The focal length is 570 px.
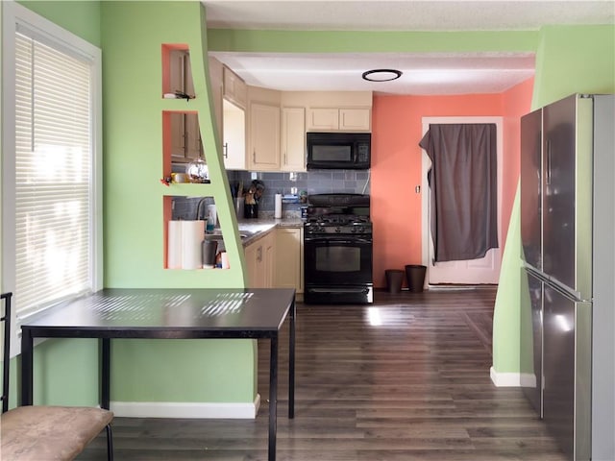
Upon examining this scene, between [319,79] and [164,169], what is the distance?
297 cm

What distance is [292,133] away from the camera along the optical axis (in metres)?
6.35

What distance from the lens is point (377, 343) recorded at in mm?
4508

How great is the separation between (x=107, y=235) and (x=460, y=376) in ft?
7.69

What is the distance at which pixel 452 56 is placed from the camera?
11.5 feet

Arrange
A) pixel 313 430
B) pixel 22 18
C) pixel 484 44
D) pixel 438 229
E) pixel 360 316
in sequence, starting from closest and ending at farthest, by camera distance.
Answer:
pixel 22 18 < pixel 313 430 < pixel 484 44 < pixel 360 316 < pixel 438 229

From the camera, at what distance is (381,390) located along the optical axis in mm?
3484

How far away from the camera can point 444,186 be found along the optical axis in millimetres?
6648

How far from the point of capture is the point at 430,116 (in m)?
6.68

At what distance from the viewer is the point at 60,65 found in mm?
2559

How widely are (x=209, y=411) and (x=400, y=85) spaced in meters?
4.14

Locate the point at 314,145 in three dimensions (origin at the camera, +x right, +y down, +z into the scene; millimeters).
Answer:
(79, -936, 6309)

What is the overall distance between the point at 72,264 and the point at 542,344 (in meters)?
2.31

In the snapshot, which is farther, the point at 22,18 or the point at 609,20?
the point at 609,20

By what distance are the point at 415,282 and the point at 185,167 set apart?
3.19 m

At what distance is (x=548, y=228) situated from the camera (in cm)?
267

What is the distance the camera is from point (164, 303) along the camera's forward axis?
2.62 metres

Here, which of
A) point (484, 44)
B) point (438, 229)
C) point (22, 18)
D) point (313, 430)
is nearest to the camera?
point (22, 18)

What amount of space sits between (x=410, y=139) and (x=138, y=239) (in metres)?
4.42

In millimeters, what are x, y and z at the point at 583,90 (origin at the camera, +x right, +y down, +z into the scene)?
(1586, -803, 3291)

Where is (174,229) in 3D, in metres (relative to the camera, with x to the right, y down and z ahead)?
(-0.70, -0.01, 3.01)

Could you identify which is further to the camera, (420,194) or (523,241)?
(420,194)

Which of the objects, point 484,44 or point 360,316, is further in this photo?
point 360,316
